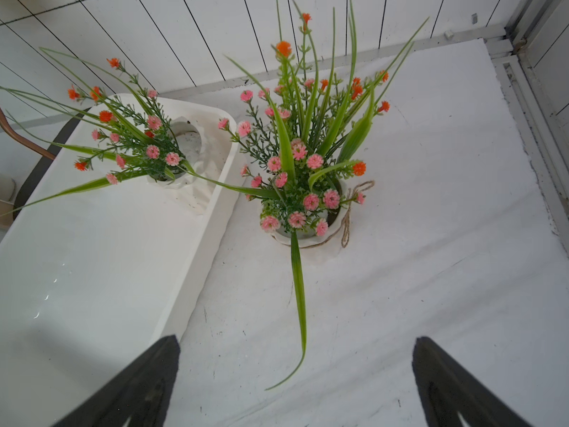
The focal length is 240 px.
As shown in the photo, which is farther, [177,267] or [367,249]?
[177,267]

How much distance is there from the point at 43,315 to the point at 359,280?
0.413m

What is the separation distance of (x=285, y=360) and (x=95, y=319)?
0.818 feet

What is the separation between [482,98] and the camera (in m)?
0.297

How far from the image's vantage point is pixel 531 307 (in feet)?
0.705

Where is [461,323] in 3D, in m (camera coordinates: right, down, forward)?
(0.172, 0.099, 0.224)

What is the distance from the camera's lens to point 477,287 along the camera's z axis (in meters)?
0.230

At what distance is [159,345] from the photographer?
0.084 m

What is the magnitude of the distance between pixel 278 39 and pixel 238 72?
0.288 ft

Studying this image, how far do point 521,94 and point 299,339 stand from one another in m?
0.413

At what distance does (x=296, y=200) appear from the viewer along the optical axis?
0.155 meters

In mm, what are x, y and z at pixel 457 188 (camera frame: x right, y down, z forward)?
(200, -27, 266)

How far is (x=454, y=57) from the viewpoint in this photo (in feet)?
1.072

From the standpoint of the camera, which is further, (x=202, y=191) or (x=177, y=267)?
(x=177, y=267)

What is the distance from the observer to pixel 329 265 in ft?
0.887

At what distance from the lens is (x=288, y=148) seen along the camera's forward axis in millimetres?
151

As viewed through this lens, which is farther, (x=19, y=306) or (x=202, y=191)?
(x=19, y=306)
